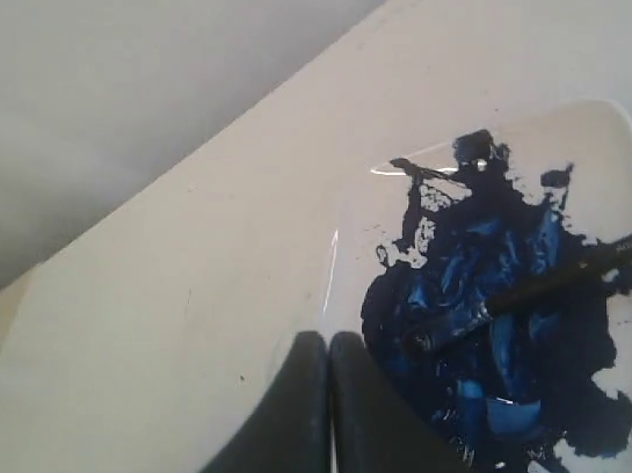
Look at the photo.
Could you estimate how far the point at (567, 125) is from the camera?
A. 0.337 m
B. 0.515 m
A. 0.337 m
Judging by depth only, is the point at (482, 436) nearer to the viewer than the point at (262, 339)?
A. No
B. Yes
B. Yes
Could you estimate how far the point at (495, 332) is from the camera?
A. 0.336 m
B. 0.839 m
C. 0.531 m
D. 0.213 m
A. 0.336 m
Looking at this photo, what's the depth of the point at (568, 428)?
A. 0.156 m
B. 0.286 m
C. 0.962 m
D. 0.525 m
B. 0.286 m
Any idea how far the point at (568, 428) is from the point at (542, 14)?
A. 0.289 m
B. 0.160 m
C. 0.523 m
D. 0.948 m
A. 0.289 m
Kindly provide the distance between the point at (473, 161) and the point at (495, 332).
A. 0.124 m
B. 0.265 m
C. 0.566 m
A. 0.124 m
From where this photo was taken, how far away is the point at (473, 161)?
A. 0.398 m
B. 0.781 m
C. 0.203 m
D. 1.533 m
A. 0.398 m
The point at (542, 14) is less than 0.79 m from camera, true?
A. Yes
B. No
A. Yes
